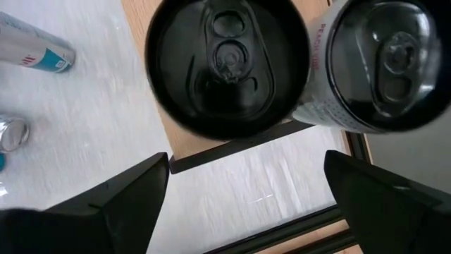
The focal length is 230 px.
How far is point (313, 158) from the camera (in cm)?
39.7
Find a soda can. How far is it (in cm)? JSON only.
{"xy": [33, 49], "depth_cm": 26.6}
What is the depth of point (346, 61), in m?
0.088
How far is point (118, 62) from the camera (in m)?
0.353
